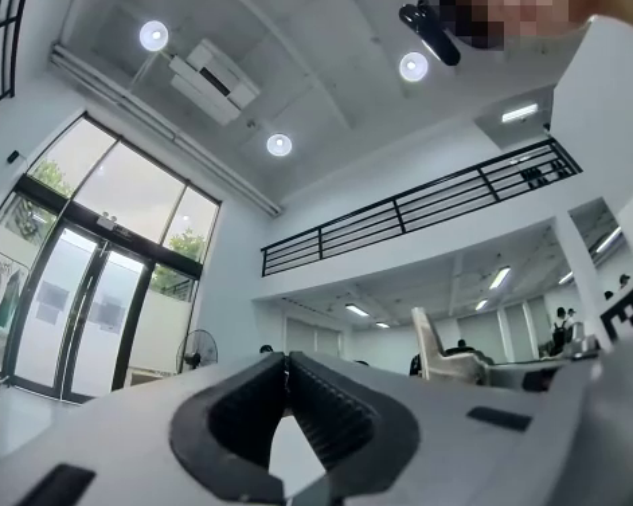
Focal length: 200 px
Distance (pixel (225, 203), pixel (293, 95)) (m): 3.05
pixel (293, 95) range from camera (m): 3.95
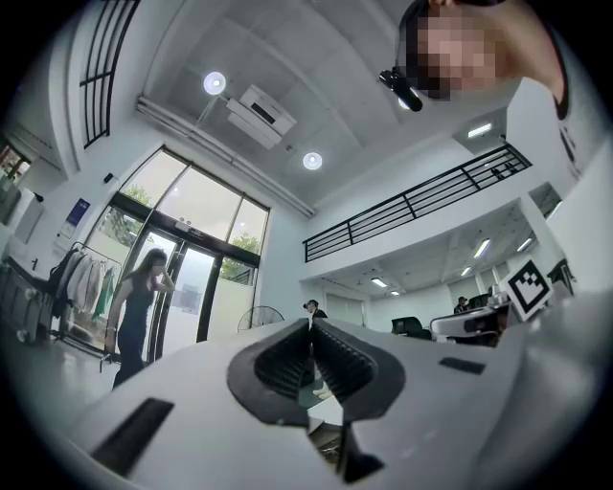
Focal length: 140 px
Distance (pixel (279, 157), pixel (377, 228)) (m): 3.98
pixel (279, 157) range from camera (m): 4.52
